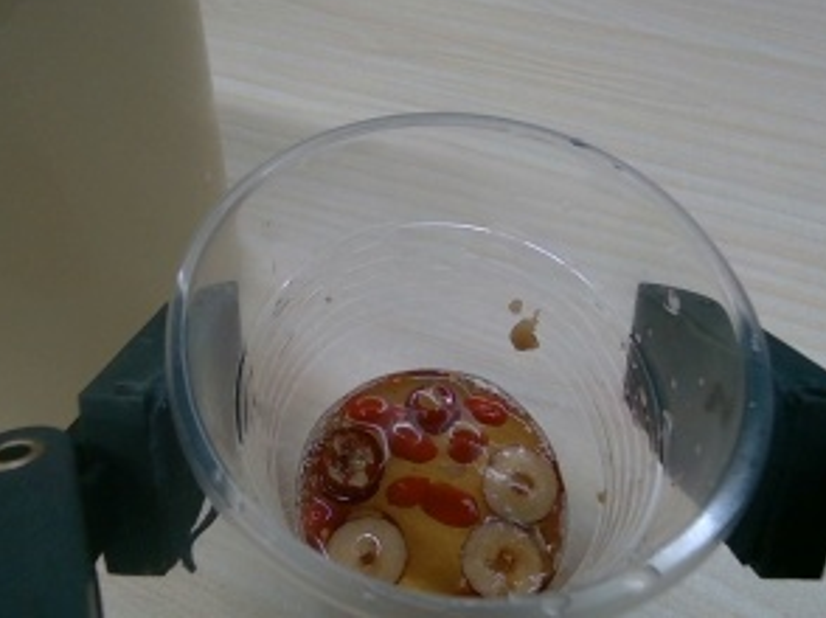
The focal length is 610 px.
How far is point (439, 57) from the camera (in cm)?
28.1
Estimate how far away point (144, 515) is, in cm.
6.9
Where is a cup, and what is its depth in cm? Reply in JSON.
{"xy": [577, 313], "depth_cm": 12.1}
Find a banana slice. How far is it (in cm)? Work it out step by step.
Location: (366, 543)
Opposite edges: (338, 531), (405, 559)
Size in the image = √((405 - 338)² + (559 - 531)²) = 73 px
Actual size ≈ 1.1 cm
Depth = focal length × actual size / size in the image = 610 × 1.1 / 73 = 9.2 cm
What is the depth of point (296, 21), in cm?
30.5
